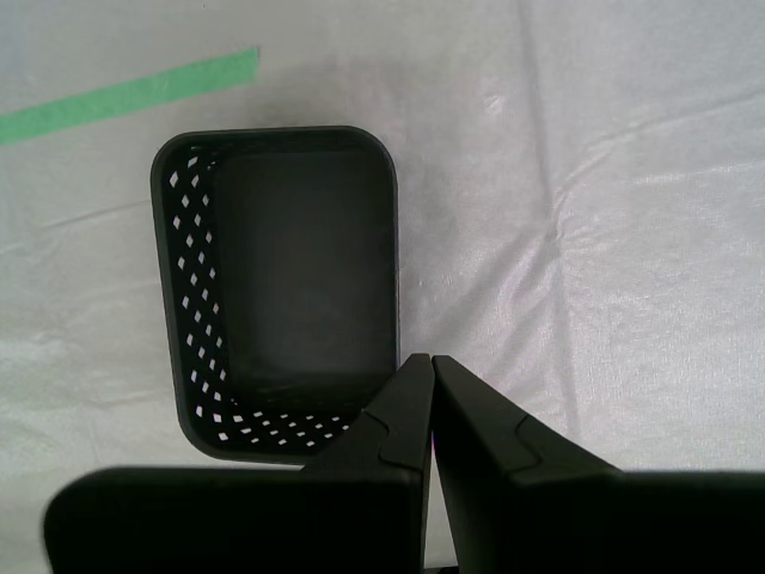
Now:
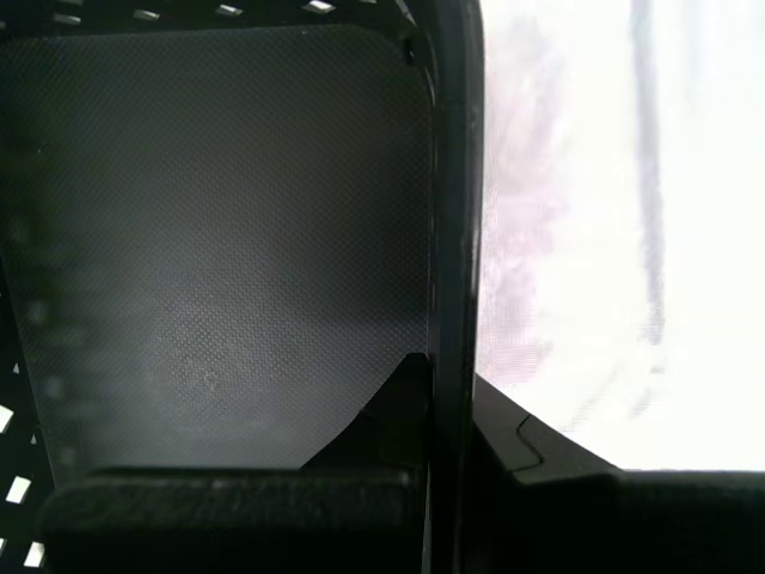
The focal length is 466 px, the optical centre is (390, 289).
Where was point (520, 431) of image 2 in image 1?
on the gripper
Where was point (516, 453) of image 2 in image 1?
on the gripper
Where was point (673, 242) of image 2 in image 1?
[555, 135]
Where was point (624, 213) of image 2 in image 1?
[515, 115]
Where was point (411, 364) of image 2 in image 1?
on the gripper
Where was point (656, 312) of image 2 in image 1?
[546, 193]
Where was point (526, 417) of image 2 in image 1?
on the gripper
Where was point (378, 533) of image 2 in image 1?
on the gripper
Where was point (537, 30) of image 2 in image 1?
out of view
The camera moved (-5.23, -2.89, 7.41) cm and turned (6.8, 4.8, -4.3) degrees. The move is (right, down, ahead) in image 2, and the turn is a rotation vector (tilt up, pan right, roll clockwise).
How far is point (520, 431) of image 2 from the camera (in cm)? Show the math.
Same point in image 1: it moves with the camera, so can't triangulate
Depth by eye ≈ 6.8 cm
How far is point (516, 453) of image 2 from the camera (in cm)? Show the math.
Same point in image 1: it moves with the camera, so can't triangulate
Depth by eye ≈ 6.2 cm
